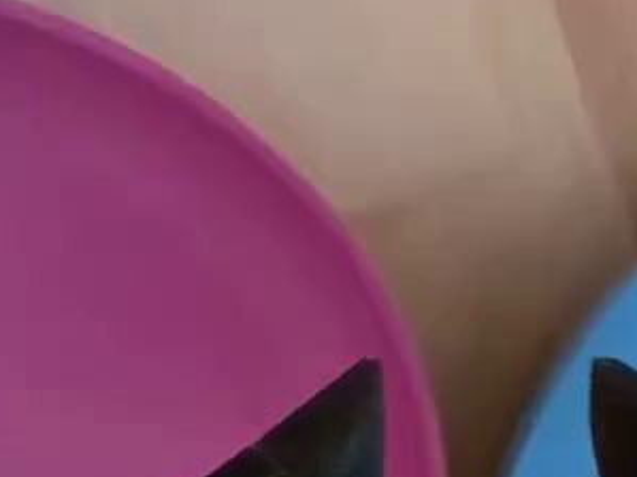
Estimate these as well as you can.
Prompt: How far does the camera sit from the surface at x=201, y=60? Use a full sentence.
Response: The distance from the camera to the surface at x=201, y=60 comes out to 14.4 cm.

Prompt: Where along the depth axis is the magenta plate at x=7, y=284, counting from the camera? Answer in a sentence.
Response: The depth at the magenta plate at x=7, y=284 is 14.4 cm.

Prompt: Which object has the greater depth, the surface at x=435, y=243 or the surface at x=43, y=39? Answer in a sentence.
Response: Between the surface at x=435, y=243 and the surface at x=43, y=39, the more distant from the lens is the surface at x=435, y=243.

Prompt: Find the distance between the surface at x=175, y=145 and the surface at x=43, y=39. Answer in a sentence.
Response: The straight-line distance between the surface at x=175, y=145 and the surface at x=43, y=39 is 3.0 cm.

